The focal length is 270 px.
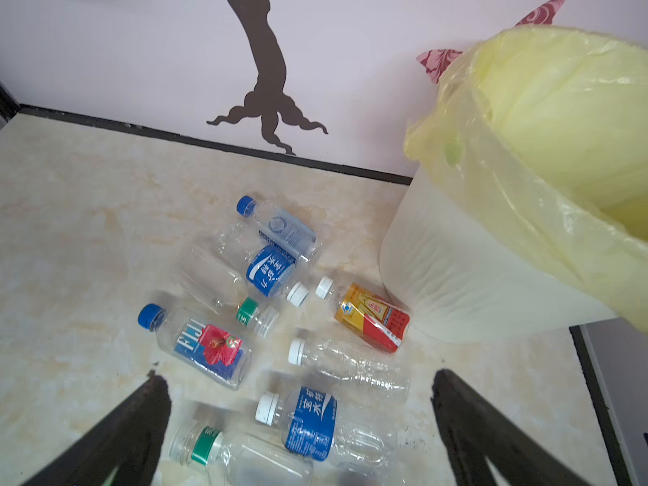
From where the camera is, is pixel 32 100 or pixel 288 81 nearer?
pixel 288 81

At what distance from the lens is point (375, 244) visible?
50.1 cm

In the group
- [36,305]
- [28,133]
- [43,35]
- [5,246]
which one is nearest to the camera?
[36,305]

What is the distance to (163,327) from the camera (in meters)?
0.38

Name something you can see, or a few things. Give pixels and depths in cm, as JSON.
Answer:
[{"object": "pale yellow bag", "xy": [554, 127], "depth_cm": 36.6}]

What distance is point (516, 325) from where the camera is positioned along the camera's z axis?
31.0 cm

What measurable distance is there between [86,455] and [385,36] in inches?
20.01

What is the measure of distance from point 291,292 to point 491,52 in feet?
1.13

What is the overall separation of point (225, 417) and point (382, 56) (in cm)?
54.5

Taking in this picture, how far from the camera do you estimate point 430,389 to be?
0.41m

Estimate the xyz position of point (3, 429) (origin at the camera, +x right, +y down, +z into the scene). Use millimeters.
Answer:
(-392, 215, 307)

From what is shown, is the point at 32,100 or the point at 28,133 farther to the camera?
the point at 32,100

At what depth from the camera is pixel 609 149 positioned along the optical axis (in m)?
0.35

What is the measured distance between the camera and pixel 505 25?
0.39m

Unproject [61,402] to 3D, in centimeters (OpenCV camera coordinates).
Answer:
(-33.7, 19.2, 32.8)

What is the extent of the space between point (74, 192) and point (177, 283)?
27.1 centimetres

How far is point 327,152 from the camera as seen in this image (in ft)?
1.93

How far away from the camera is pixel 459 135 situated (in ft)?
0.75
